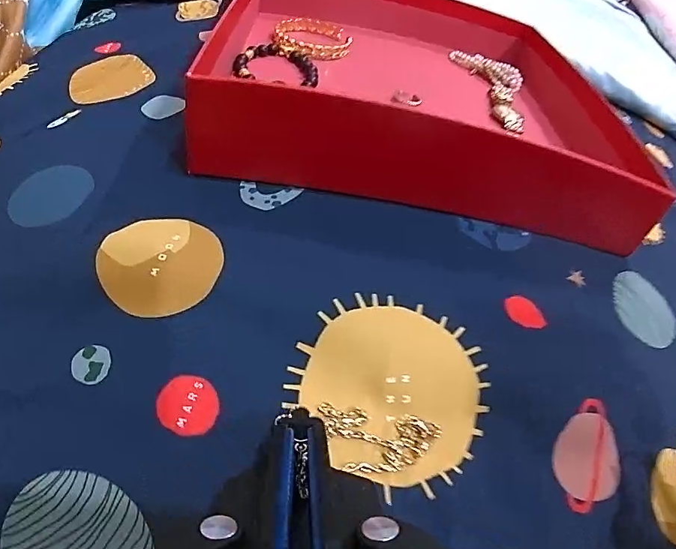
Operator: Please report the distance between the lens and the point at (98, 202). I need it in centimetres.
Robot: 17.5 cm.
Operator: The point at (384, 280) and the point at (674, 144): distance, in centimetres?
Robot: 48.6 cm.
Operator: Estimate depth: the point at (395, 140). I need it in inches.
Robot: 7.1 in.
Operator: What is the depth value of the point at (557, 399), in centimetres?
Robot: 16.1 cm.
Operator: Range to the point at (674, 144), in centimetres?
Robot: 42.6 cm.
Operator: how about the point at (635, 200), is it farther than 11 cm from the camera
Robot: Yes.
